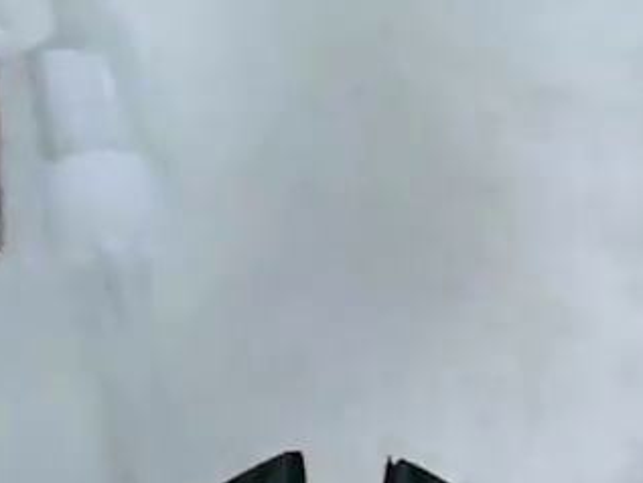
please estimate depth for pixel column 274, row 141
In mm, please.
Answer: approximately 215 millimeters
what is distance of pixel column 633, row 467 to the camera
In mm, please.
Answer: approximately 198 millimeters
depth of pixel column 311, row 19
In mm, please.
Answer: approximately 219 millimeters
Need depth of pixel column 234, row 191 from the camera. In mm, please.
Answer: approximately 211 millimeters
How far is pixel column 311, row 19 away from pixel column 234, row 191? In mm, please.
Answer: approximately 44 millimeters
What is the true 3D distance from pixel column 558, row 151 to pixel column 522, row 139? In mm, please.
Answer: approximately 9 millimeters
